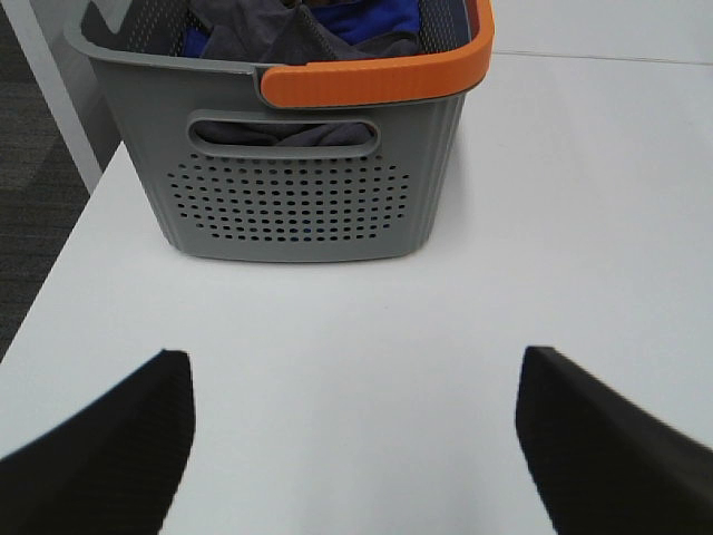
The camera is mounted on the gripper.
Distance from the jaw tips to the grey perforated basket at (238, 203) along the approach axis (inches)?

The gripper's remaining advance to be level with the grey perforated basket at (238, 203) is 11.1 in.

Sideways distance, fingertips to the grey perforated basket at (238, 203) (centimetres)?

The horizontal offset in the image from the tool tip to the grey perforated basket at (238, 203) is 8.0 cm left.

